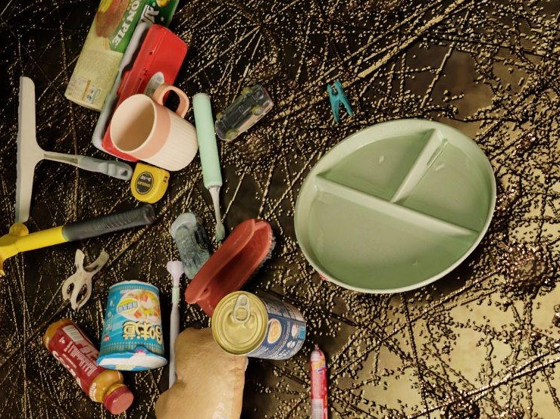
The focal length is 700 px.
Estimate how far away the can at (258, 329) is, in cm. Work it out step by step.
Edge pixels: (210, 325), (305, 325)
Real span across the view ≈ 11.6 cm
Apparent span = 305 − 210 = 95 px
Depth = focal length × real span ÷ apparent span = 700 × 11.6 ÷ 95 = 85.5 cm
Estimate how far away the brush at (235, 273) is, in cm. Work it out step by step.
Edge pixels: (267, 222), (196, 304)
Real span across the view ≈ 14.3 cm
Apparent span = √((267 − 196)² + (304 − 222)²) = 108 px
Depth = focal length × real span ÷ apparent span = 700 × 14.3 ÷ 108 = 92.7 cm
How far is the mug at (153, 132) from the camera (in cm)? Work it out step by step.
Edge pixels: (164, 83), (164, 169)
Real span across the view ≈ 12.4 cm
Apparent span = 169 − 83 = 86 px
Depth = focal length × real span ÷ apparent span = 700 × 12.4 ÷ 86 = 100.9 cm
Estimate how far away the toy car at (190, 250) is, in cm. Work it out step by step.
Edge pixels: (181, 213), (200, 268)
Real span across the view ≈ 8.2 cm
Apparent span = √((200 − 181)² + (268 − 213)²) = 58 px
Depth = focal length × real span ÷ apparent span = 700 × 8.2 ÷ 58 = 99.0 cm
